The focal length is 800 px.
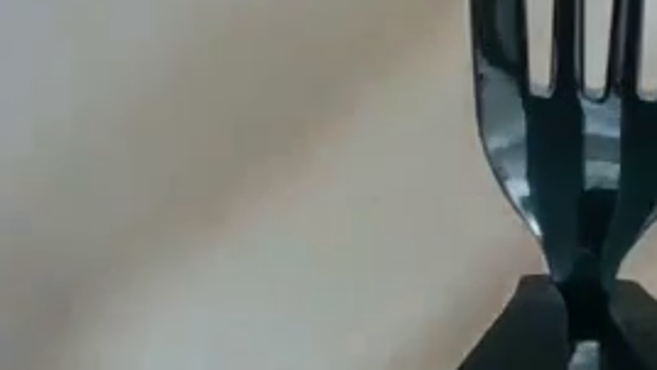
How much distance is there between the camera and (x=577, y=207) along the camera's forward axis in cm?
9.1

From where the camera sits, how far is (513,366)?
0.07 meters

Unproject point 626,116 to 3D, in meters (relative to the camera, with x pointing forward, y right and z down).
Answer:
(0.088, 0.035, -0.008)

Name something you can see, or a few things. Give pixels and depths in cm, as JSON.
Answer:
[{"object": "red fork", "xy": [582, 94], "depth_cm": 8.9}]

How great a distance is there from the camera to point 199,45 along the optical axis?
0.556 feet

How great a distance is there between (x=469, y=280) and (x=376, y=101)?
1.80 inches

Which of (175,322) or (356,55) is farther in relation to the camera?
(175,322)

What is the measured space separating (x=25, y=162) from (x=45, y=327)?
3.7 centimetres

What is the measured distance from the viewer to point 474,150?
169 mm

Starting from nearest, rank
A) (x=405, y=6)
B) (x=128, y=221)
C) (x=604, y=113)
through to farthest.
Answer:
(x=604, y=113) < (x=405, y=6) < (x=128, y=221)

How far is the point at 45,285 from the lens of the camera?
7.44 inches

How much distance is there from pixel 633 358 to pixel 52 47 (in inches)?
5.37

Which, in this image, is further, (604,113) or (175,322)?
(175,322)

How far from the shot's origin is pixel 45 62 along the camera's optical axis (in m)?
0.17

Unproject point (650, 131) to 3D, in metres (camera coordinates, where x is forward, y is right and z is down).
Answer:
(0.087, 0.038, -0.006)

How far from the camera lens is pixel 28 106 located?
17.7cm

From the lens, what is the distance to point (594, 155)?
0.09 m

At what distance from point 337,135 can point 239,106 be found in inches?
0.82
